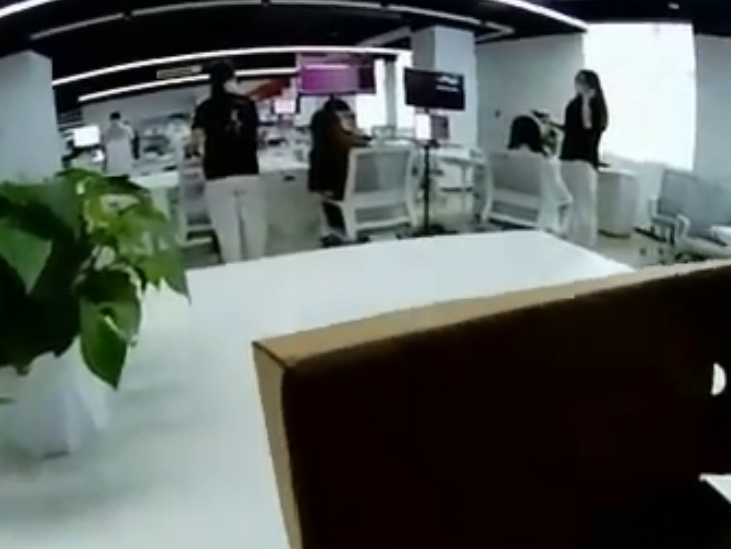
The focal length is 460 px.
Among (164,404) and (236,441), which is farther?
(164,404)

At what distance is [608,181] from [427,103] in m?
2.040

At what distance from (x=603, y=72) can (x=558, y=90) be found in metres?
0.788

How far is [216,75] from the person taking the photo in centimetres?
256.4

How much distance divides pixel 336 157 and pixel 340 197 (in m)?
0.242

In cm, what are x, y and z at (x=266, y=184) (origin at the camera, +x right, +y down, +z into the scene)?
(-63.6, -61.0, 296.4)

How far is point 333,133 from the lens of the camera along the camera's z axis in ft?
8.949

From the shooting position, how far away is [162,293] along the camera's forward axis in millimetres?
844

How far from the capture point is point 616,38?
4649 millimetres

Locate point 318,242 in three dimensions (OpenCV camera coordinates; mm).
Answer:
(-320, -222, 3192)

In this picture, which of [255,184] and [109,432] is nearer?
[109,432]

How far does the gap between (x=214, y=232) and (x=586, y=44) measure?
5.353 m

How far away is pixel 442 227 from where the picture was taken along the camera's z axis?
426.1 centimetres

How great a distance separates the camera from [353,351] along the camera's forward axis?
4.05 inches

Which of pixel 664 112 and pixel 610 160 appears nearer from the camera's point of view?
pixel 664 112

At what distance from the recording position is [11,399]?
33.1cm

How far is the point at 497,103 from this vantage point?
6585 mm

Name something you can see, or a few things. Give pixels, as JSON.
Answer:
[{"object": "potted plant", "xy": [25, 293]}, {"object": "shoe box", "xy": [514, 423]}]
